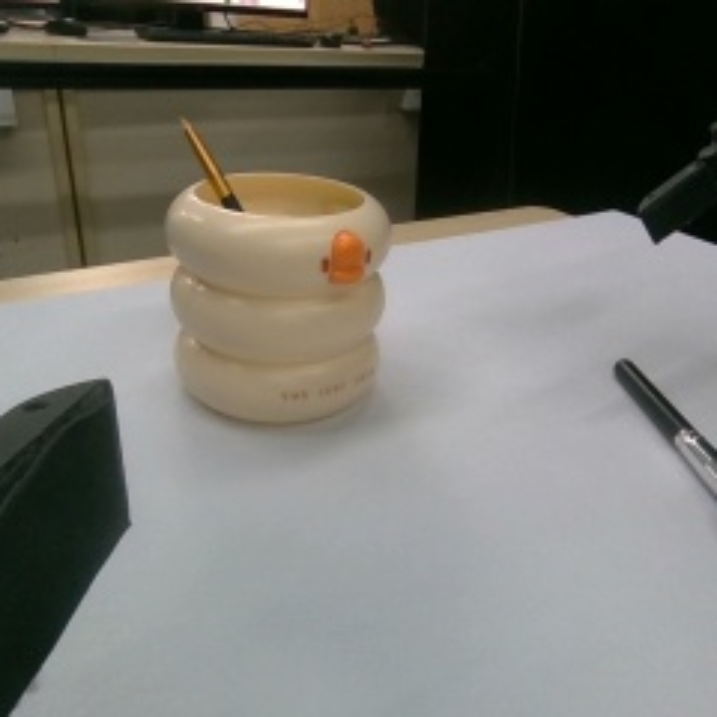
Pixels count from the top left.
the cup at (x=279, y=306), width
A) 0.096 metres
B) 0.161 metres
A
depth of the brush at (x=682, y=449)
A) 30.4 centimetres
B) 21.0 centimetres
A
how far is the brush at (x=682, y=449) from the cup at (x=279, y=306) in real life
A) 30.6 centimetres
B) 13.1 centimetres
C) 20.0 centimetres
C
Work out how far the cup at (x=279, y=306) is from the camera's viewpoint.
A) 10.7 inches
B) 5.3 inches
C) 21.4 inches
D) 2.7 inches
A
